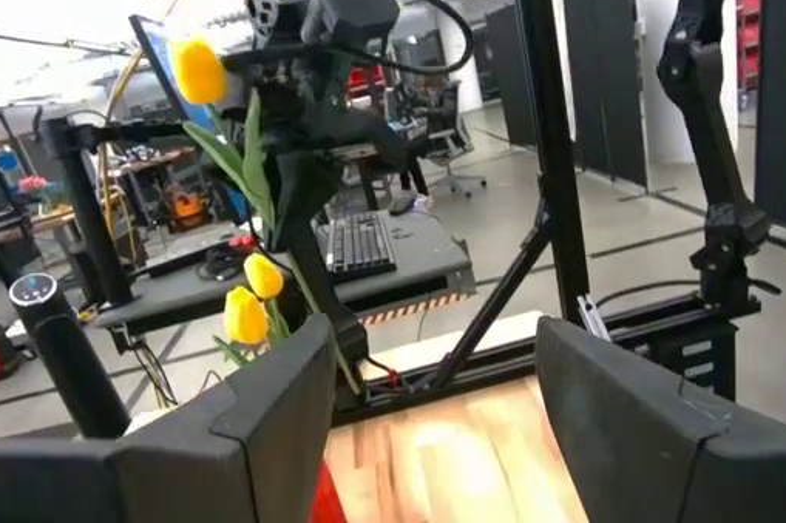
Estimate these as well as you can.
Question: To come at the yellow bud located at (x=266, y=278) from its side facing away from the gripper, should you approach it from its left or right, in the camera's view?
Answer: left

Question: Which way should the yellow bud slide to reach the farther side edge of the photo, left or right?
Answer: right

